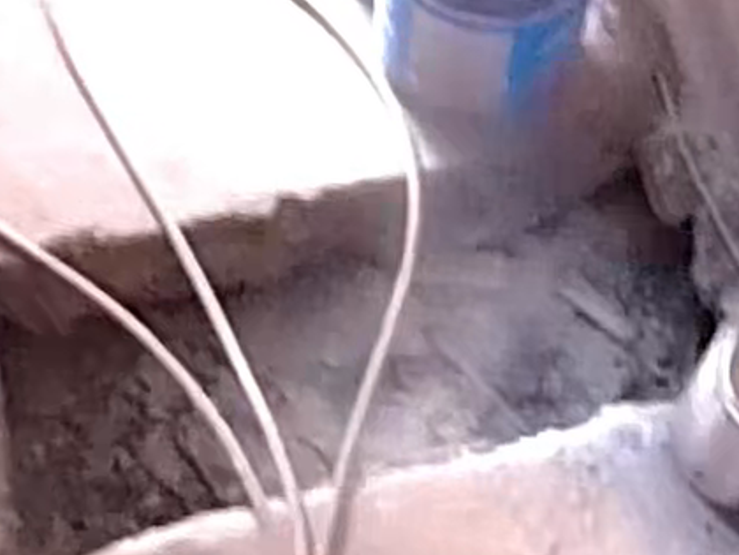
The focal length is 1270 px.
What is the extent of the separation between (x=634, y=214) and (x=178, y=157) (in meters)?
0.654

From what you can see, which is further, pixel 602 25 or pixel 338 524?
pixel 602 25

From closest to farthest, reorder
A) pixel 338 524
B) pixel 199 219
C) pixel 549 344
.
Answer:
pixel 338 524 → pixel 199 219 → pixel 549 344

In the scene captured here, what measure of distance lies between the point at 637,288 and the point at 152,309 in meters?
0.681

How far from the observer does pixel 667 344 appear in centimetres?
173.4

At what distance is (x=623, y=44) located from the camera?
164.6cm

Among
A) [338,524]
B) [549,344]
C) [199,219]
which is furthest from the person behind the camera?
[549,344]

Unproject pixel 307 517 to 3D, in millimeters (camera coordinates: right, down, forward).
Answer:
(-65, 250, 1370)

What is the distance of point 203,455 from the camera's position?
1656 mm

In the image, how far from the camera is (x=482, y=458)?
144.1cm

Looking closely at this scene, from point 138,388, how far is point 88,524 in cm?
17.3

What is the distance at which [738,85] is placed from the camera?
1.530 metres

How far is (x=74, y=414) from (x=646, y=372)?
0.756 meters

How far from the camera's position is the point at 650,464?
142.2 cm

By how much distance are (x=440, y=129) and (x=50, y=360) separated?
22.30 inches

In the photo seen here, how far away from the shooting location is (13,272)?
5.109 feet

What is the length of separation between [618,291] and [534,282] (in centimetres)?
13.1

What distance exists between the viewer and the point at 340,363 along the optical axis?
169.5 centimetres

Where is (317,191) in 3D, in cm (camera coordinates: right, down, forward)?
(-6.4, -10.9, 158.6)

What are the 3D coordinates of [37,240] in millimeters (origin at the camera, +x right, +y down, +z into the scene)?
(-391, -46, 1513)

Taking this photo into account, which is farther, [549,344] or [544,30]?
[549,344]

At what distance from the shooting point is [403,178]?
5.283ft
